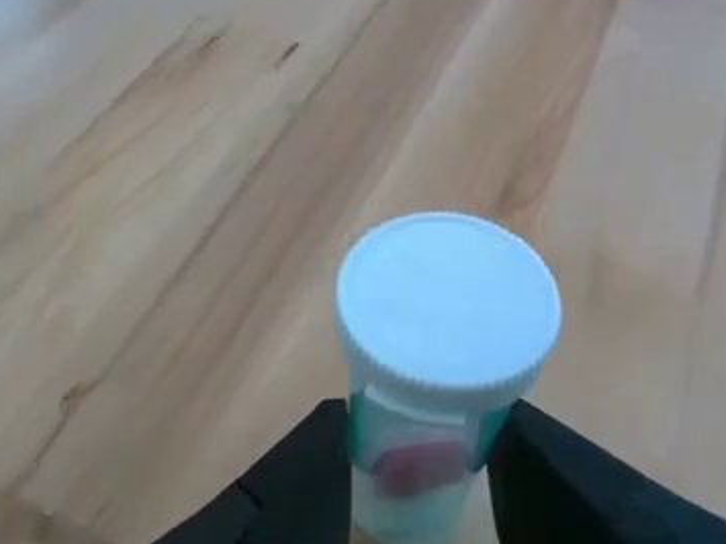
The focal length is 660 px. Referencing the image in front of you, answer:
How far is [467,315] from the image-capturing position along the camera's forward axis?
7.6cm

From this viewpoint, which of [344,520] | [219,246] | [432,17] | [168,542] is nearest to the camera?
[168,542]

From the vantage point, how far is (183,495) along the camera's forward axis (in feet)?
0.427

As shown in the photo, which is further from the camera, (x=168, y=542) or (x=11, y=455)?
(x=11, y=455)

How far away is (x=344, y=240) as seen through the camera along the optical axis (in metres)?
0.174

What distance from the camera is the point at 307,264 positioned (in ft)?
0.554

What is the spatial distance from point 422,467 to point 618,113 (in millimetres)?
159

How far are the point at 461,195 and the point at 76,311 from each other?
10.5 centimetres

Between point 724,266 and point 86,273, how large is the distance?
0.163 meters

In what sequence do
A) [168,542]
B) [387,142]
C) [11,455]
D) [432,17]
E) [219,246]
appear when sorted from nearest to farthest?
[168,542]
[11,455]
[219,246]
[387,142]
[432,17]

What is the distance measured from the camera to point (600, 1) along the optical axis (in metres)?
0.252

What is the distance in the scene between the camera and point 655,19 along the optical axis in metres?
0.245

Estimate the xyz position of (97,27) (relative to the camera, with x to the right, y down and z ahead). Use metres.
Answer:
(-0.092, -0.085, 0.233)

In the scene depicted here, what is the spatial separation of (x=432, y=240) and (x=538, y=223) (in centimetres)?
10.5

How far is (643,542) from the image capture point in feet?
0.195

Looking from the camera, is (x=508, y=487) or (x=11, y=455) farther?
(x=11, y=455)

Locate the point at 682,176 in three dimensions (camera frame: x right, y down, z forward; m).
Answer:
(0.092, -0.027, 0.193)

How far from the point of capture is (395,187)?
0.187m

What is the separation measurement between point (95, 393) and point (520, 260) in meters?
0.105

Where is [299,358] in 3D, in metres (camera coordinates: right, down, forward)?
(-0.015, 0.020, 0.151)

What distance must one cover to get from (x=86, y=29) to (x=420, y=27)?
0.116 metres

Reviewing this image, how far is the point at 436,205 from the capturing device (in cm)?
18.3

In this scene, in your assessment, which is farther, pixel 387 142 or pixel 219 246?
pixel 387 142
